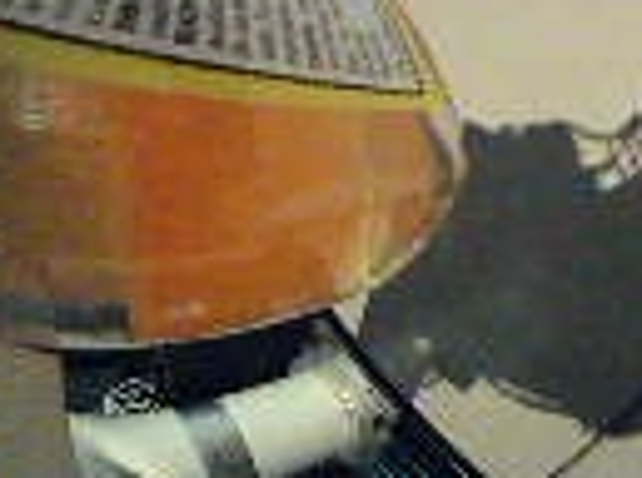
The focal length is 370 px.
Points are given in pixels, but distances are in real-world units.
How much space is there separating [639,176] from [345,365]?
32.7 cm

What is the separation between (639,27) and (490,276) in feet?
0.547

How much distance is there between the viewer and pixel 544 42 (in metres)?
0.162

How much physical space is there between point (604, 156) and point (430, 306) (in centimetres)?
14.8

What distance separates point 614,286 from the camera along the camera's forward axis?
0.510 ft

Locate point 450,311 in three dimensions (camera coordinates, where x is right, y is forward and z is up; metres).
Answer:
(0.078, 0.240, -0.049)

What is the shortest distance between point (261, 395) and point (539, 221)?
312mm

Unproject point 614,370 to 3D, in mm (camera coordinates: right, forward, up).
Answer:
(138, 160, -83)

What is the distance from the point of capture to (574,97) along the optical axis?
156 millimetres

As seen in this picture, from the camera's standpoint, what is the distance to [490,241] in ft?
0.691

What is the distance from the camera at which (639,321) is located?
0.480ft

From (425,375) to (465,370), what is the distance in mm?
34

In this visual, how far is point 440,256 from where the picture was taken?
24.0 cm

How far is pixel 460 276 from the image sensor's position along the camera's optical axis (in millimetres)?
231

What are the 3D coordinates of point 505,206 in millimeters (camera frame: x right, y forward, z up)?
(103, 199, 14)

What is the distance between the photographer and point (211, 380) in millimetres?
446

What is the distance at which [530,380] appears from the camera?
0.660ft

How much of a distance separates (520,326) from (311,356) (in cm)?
27.1
